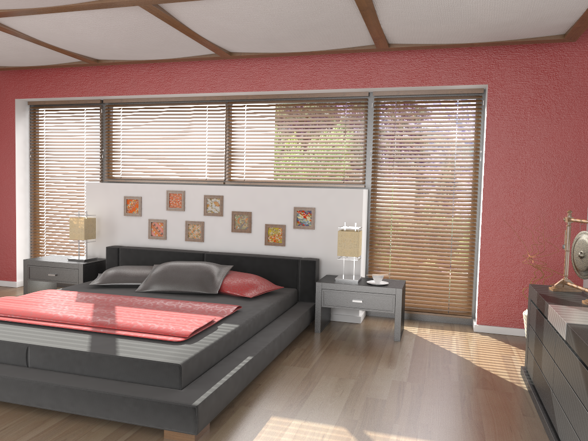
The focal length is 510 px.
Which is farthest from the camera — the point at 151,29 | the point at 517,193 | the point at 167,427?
the point at 517,193

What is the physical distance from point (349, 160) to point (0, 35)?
3121 millimetres

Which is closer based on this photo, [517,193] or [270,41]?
[270,41]

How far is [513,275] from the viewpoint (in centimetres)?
428

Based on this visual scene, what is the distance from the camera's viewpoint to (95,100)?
217 inches

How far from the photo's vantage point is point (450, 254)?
4587 millimetres

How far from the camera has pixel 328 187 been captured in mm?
4901

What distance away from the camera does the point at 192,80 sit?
16.5ft

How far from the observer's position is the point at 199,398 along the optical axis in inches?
94.6

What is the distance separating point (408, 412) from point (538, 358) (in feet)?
2.74

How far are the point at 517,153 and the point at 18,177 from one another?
5167 mm

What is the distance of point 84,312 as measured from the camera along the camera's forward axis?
10.7 feet

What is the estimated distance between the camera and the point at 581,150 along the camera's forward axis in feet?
13.4

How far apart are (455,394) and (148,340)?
1810mm

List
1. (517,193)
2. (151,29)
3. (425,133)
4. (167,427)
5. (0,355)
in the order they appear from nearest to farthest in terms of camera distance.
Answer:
(167,427)
(0,355)
(151,29)
(517,193)
(425,133)

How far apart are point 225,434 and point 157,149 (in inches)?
141

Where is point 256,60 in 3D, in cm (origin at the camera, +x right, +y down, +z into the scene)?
(-35, -151, 482)

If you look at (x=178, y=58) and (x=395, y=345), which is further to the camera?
(x=178, y=58)

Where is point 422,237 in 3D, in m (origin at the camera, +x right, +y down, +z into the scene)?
(1.17, 0.15, 4.65)

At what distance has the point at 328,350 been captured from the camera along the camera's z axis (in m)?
3.76

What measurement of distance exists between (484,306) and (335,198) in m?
1.58

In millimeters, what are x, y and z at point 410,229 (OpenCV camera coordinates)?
(1072, 87, 4671)

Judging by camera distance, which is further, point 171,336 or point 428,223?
point 428,223
